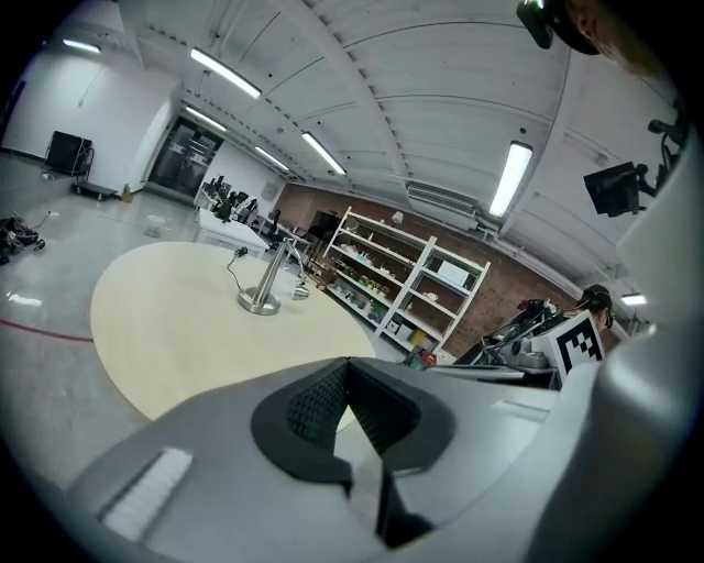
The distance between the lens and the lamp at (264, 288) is 51 centimetres.
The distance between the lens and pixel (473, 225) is 243 centimetres.
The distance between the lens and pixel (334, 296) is 366 centimetres.
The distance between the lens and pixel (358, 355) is 55 centimetres.
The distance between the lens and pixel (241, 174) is 453 centimetres.
